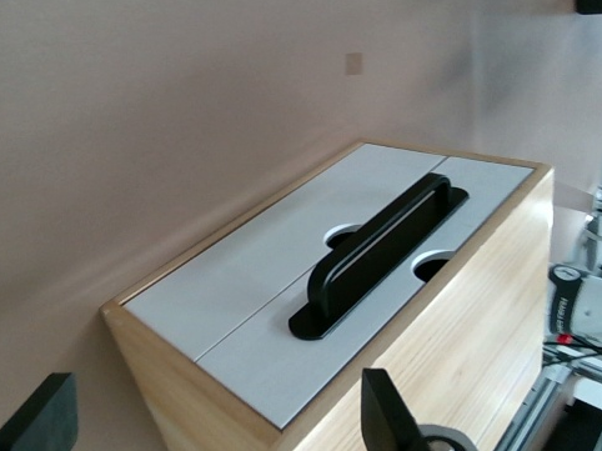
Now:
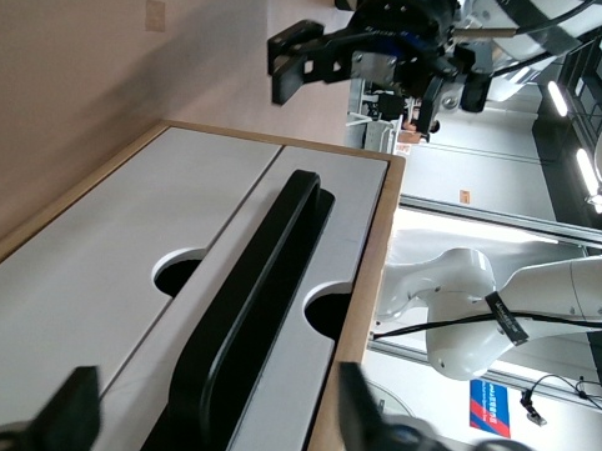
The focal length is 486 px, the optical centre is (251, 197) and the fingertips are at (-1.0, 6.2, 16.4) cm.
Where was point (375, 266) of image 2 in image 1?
[476, 243]
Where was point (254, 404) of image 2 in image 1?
[360, 305]
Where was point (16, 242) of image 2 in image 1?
[252, 214]
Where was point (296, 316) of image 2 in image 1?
[405, 267]
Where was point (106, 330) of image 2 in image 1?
[291, 263]
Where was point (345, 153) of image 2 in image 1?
[497, 161]
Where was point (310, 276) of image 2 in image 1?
[426, 245]
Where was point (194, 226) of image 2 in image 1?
[358, 210]
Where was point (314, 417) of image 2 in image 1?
[393, 317]
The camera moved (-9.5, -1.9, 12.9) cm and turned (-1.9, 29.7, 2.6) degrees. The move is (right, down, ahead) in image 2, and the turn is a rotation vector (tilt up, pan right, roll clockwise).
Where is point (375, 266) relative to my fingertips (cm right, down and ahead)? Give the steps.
In image 1: (476, 243)
Lens distortion: small
Without the rotation = (476, 243) rotated by (1.9, -29.7, -2.6) degrees = (211, 219)
Parallax in x = 211 - 375 = -164 px
Pixels from centre = 211 - 251 = -40 px
Depth = (focal length × move right - pixels from centre × move ahead) / parallax = (486 × (-9.5) - (-40) × 12.9) / (-164) = (-4617 - (-516)) / (-164) = -4101 / (-164) = 25.0 cm
Right of the camera = (x - centre x) × depth / focal length = (375 - 251) × 25.0 / 486 = 6.4 cm
Down from the camera = (y - centre y) × depth / focal length = (266 - 197) × 25.0 / 486 = 3.5 cm
From the fingertips = (right, down, depth) - fingertips = (6.4, 3.5, 25.0) - (-1.0, 6.2, 16.4) = (7.4, -2.7, 8.6) cm
Between the fingers? no
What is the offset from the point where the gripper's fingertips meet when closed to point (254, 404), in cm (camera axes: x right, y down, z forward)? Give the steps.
In image 1: (360, 305)
Lens distortion: small
Without the rotation = (360, 305) rotated by (1.9, -29.7, -2.6) degrees = (107, 290)
Parallax in x = 107 - 254 = -147 px
Pixels from centre = 107 - 251 = -144 px
Depth = (focal length × move right - pixels from centre × move ahead) / parallax = (486 × (-9.5) - (-144) × 12.9) / (-147) = (-4617 - (-1857.6)) / (-147) = -2759.4 / (-147) = 18.8 cm
Right of the camera = (x - centre x) × depth / focal length = (254 - 251) × 18.8 / 486 = 0.1 cm
Down from the camera = (y - centre y) × depth / focal length = (404 - 197) × 18.8 / 486 = 8.0 cm
From the fingertips = (right, down, depth) - fingertips = (0.1, 8.0, 18.8) - (-1.0, 6.2, 16.4) = (1.1, 1.8, 2.4) cm
Between the fingers? no
